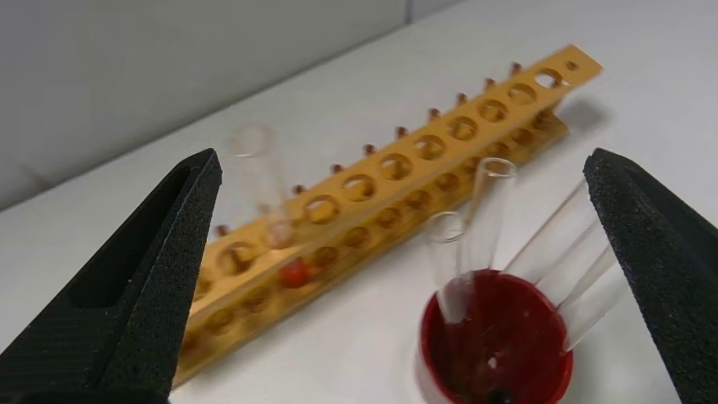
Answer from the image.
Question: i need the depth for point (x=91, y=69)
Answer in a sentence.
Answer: The depth at point (x=91, y=69) is 36.8 centimeters.

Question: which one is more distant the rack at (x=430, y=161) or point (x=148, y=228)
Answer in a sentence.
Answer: Ranking the rack at (x=430, y=161) and point (x=148, y=228) by depth, the farther comes out as the rack at (x=430, y=161).

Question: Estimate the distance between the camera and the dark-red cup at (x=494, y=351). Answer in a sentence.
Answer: From where the picture was taken, the dark-red cup at (x=494, y=351) is about 29.6 centimeters away.

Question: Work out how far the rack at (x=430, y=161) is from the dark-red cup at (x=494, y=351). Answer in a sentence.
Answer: Going straight from the rack at (x=430, y=161) to the dark-red cup at (x=494, y=351) covers 12.8 centimeters.

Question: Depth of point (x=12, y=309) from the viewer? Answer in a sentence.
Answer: The camera is separated from point (x=12, y=309) by 36.4 centimeters.

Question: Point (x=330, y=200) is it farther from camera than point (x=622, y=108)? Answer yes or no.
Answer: no

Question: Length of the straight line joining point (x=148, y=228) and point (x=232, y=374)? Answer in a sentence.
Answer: distance from point (x=148, y=228) to point (x=232, y=374) is roughly 27.1 centimeters

